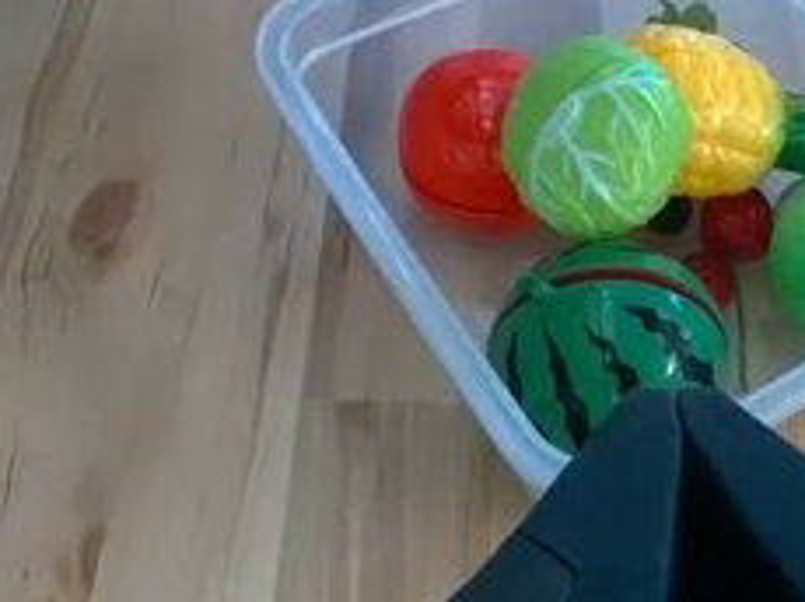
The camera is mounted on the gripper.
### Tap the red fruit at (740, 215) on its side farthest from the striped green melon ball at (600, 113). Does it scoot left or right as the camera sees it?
left

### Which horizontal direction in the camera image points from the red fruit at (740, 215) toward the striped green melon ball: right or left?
left

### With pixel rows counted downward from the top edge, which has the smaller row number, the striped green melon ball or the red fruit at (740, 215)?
the striped green melon ball

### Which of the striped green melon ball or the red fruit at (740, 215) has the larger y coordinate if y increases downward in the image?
the red fruit

